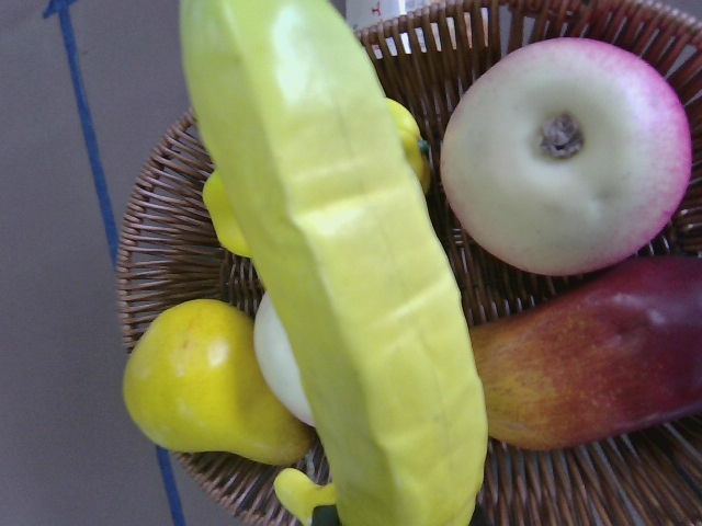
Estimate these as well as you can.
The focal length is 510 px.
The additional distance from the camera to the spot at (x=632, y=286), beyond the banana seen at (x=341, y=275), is 8 cm.
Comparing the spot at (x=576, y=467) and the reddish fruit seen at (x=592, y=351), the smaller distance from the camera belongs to the reddish fruit seen at (x=592, y=351).
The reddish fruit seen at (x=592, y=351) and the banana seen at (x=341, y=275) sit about 12 cm from each other.
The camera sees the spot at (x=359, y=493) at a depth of 11 cm.
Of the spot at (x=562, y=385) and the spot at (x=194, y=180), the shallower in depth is the spot at (x=562, y=385).
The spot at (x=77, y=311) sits 35 cm from the camera.
